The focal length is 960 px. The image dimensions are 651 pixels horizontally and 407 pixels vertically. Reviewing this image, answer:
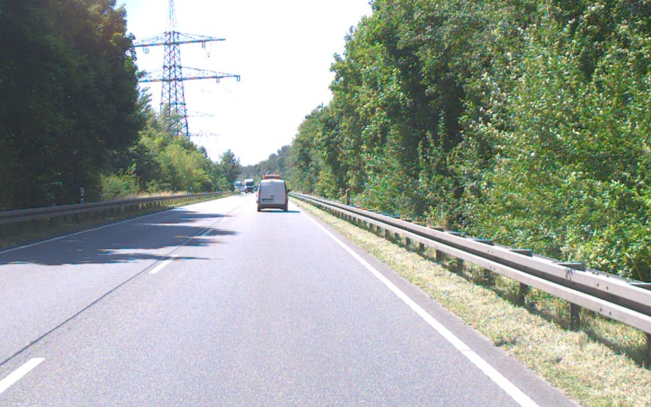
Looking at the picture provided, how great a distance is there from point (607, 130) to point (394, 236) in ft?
31.5

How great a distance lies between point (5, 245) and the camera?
22.9m

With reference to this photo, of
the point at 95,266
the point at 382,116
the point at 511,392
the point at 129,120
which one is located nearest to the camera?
the point at 511,392

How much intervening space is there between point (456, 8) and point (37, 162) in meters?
21.2

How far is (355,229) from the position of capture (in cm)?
3051

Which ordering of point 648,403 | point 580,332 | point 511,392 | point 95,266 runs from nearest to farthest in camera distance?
1. point 648,403
2. point 511,392
3. point 580,332
4. point 95,266

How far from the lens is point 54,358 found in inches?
329

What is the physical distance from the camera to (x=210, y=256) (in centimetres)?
2007

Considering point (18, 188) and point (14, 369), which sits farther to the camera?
point (18, 188)

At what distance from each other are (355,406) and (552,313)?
4368 mm

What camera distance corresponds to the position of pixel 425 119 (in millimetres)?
36800

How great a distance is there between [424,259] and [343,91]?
39580mm

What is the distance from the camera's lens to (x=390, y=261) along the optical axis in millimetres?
18640

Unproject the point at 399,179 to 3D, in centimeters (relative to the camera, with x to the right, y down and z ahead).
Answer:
(305, -97, 4001)

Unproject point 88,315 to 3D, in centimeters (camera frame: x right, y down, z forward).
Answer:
(-273, 123, 1107)

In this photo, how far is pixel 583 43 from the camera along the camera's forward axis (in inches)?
760

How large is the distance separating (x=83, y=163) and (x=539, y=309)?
46.5 metres

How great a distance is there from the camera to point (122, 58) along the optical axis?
48.1 metres

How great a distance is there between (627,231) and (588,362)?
4.75m

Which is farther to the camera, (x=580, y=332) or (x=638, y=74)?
(x=638, y=74)

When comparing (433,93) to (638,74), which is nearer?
(638,74)

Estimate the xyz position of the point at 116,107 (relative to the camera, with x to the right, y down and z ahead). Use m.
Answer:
(-9.95, -4.37, 45.41)

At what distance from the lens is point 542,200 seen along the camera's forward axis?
17.1m
